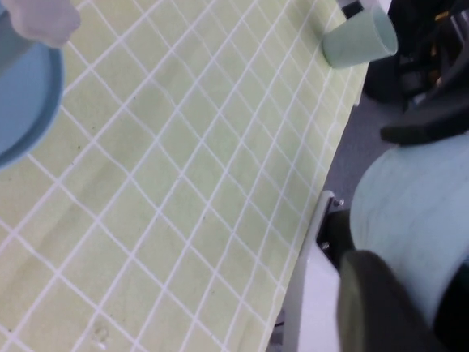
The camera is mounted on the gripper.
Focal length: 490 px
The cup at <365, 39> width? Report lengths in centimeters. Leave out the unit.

6.6

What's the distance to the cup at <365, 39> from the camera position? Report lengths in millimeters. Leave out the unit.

708

